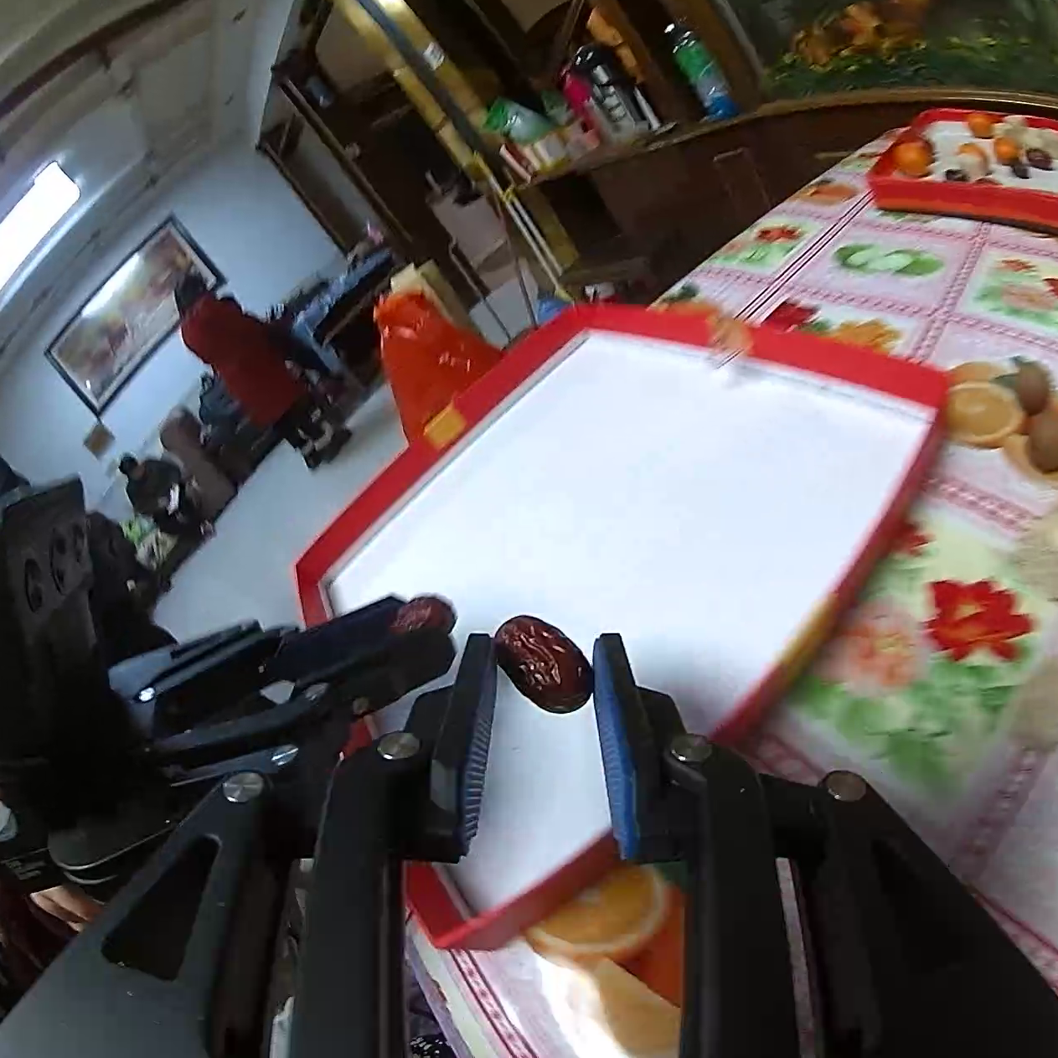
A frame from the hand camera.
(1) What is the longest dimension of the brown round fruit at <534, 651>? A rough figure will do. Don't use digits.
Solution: three centimetres
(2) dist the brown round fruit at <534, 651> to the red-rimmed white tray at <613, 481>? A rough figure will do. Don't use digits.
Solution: fourteen centimetres
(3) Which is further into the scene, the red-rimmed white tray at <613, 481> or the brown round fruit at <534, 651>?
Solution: the red-rimmed white tray
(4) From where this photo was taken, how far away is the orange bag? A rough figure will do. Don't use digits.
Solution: ninety-three centimetres
